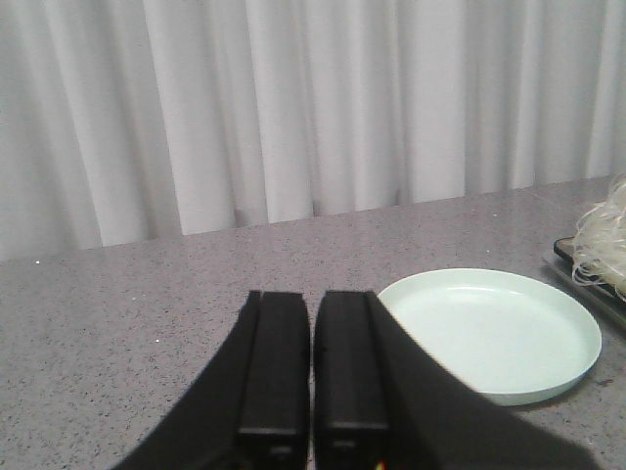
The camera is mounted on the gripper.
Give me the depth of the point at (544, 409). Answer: 33.2 cm.
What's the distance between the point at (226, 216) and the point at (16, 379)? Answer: 36.7 cm.
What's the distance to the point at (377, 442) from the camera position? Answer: 7.5 cm.
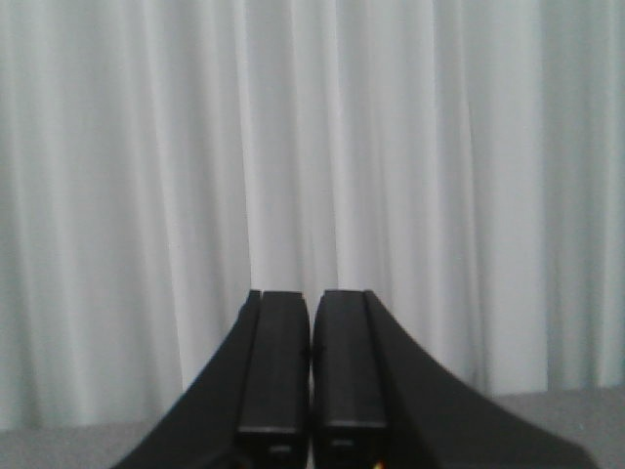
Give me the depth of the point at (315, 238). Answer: 74.2 cm.
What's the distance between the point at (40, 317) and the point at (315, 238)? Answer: 43.2 cm.
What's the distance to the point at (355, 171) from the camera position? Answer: 69.9 cm.
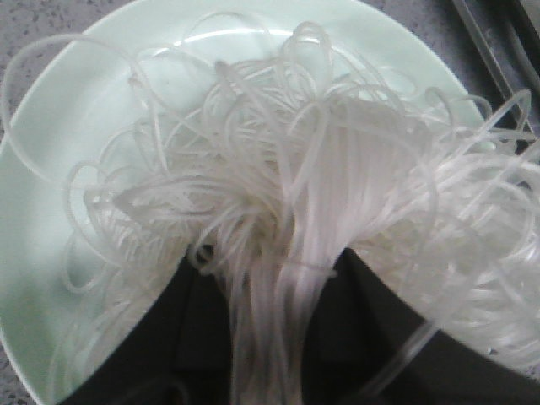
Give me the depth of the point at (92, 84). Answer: 15.8 cm.
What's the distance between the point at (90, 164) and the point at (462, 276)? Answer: 13.5 cm.
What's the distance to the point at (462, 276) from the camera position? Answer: 13.4 cm.
